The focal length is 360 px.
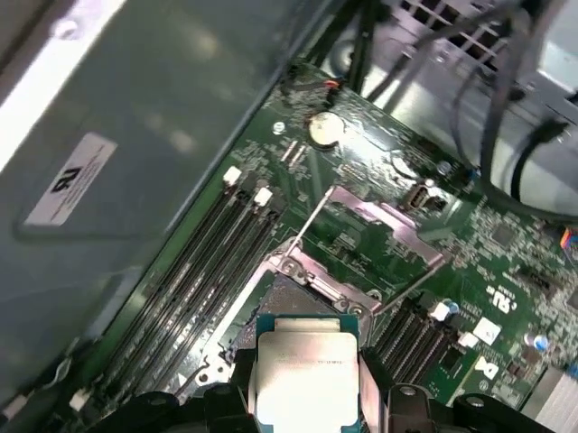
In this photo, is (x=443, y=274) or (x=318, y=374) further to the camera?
(x=443, y=274)

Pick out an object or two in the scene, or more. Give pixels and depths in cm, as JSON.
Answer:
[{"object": "cpu cover", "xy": [365, 209], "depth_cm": 21.1}]

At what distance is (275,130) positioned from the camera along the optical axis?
21.3 cm

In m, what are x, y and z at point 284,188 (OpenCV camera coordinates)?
(-0.002, -0.018, 0.212)

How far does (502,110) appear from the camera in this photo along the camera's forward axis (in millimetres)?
153

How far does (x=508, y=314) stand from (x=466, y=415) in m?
0.134

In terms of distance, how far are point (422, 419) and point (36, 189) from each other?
0.381 ft

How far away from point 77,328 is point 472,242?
0.729 ft

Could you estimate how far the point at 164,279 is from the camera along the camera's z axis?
0.206m

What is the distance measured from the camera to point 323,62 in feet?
0.760

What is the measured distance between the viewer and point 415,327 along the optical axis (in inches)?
8.02

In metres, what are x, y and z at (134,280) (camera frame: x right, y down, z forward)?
(-0.088, 0.034, 0.205)

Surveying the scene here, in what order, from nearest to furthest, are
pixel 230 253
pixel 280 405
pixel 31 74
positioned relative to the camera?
pixel 31 74, pixel 280 405, pixel 230 253

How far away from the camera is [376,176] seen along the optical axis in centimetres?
21.3

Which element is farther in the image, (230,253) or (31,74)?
(230,253)

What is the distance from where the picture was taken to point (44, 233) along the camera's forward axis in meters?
0.105

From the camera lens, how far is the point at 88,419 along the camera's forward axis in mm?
200
